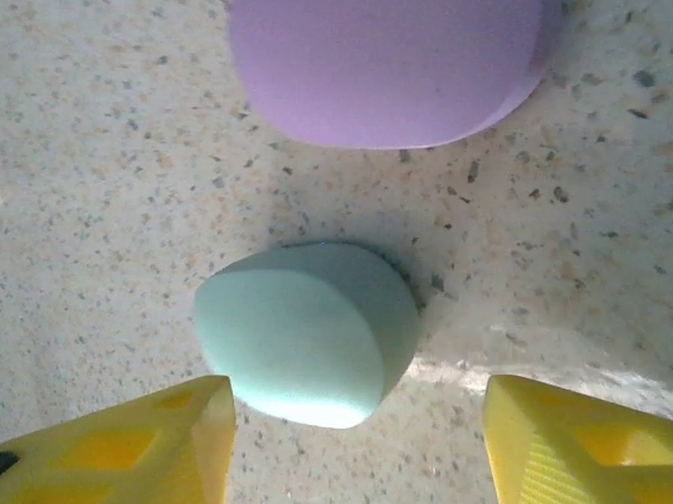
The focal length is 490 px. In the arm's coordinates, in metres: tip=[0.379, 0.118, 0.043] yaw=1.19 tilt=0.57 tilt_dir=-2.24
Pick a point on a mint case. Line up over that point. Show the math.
Mint case: pixel (306, 334)
Spot straight below the gripper: (385, 373)
Error right in the picture ≈ -0.018 m
Error up in the picture ≈ 0.005 m
Picture right, in the arm's axes = (cos(yaw), sin(yaw)) = (cos(1.19), sin(1.19)) = (0.372, 0.928)
Picture up, in the arm's axes = (-sin(yaw), cos(yaw)) = (-0.928, 0.372)
Move = error right · picture right + error up · picture up = -0.018 · (0.372, 0.928) + 0.005 · (-0.928, 0.372) = (-0.011, -0.015) m
New position = tip + move = (0.379, 0.118) + (-0.011, -0.015) = (0.368, 0.103) m
Length of the move = √((-0.011)² + (-0.015)²) = 0.019 m
Lined up to begin with (within 0.02 m)? 0.019 < 0.02, so yes
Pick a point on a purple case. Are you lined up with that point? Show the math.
Purple case: pixel (388, 25)
Spot straight below the gripper: (385, 373)
Error right in the picture ≈ 0.002 m
Error up in the picture ≈ 0.067 m
Picture right, in the arm's axes = (cos(yaw), sin(yaw)) = (cos(1.19), sin(1.19)) = (0.372, 0.928)
Picture up, in the arm's axes = (-sin(yaw), cos(yaw)) = (-0.928, 0.372)
Move = error right · picture right + error up · picture up = 0.002 · (0.372, 0.928) + 0.067 · (-0.928, 0.372) = (-0.061, 0.027) m
New position = tip + move = (0.379, 0.118) + (-0.061, 0.027) = (0.318, 0.145) m
Length of the move = √((-0.061)² + 0.027²) = 0.067 m
Lined up (within 0.02 m)? 0.067 ≥ 0.02, so no
